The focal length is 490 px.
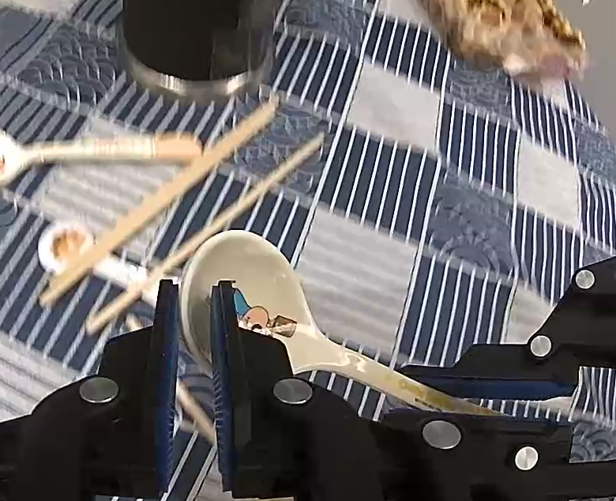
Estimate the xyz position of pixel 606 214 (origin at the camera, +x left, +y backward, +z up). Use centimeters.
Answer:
(-27.6, -38.2, 2.0)

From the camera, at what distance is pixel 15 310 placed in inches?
8.56

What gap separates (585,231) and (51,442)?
40.8 centimetres

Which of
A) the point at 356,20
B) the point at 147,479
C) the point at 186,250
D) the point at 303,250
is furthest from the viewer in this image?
the point at 356,20

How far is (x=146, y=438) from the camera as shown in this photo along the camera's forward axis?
0.241ft

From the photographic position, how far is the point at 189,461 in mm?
218

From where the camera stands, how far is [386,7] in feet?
1.32

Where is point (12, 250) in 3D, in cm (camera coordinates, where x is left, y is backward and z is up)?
(15.8, -22.8, -0.4)

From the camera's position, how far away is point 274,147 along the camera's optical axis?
30.5cm

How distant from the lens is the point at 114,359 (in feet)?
0.29

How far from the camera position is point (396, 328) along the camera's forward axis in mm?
279

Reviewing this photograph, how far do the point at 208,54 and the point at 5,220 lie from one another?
0.16m

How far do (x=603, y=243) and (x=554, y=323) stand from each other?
29.0cm

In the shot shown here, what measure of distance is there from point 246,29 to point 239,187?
0.10 metres

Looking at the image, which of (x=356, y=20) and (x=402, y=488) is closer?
(x=402, y=488)

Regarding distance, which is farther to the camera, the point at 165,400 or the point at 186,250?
the point at 186,250

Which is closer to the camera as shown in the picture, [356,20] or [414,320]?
[414,320]

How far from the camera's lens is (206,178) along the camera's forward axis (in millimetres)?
282

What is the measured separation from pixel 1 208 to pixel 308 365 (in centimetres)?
20.1

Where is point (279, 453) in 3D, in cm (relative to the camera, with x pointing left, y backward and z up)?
(0.3, -7.5, -3.3)

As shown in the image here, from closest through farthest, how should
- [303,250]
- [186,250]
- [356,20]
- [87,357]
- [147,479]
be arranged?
[147,479]
[87,357]
[186,250]
[303,250]
[356,20]

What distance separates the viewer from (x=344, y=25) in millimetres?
378

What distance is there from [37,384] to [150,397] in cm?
16.9
